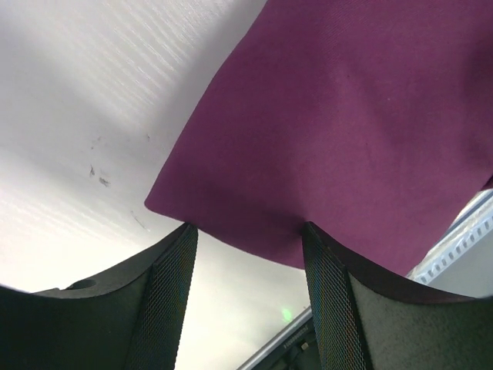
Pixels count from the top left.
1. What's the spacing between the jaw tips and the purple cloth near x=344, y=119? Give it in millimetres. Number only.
75
